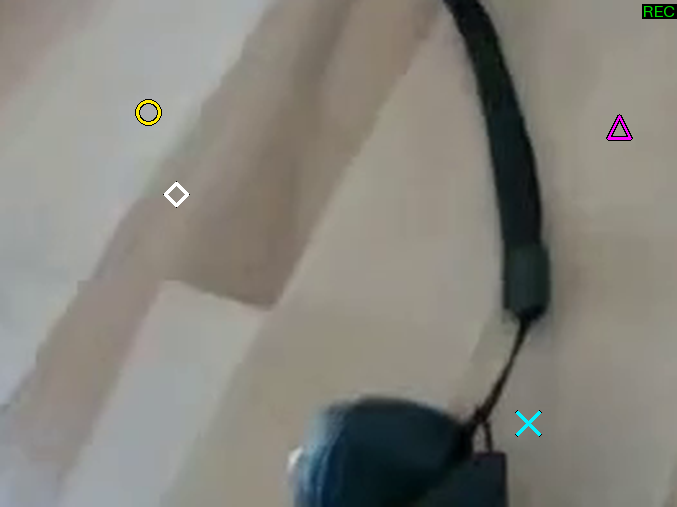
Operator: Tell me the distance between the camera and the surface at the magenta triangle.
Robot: 188 mm
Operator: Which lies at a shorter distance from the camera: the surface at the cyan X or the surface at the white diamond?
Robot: The surface at the cyan X
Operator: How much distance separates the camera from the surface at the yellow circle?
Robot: 233 mm
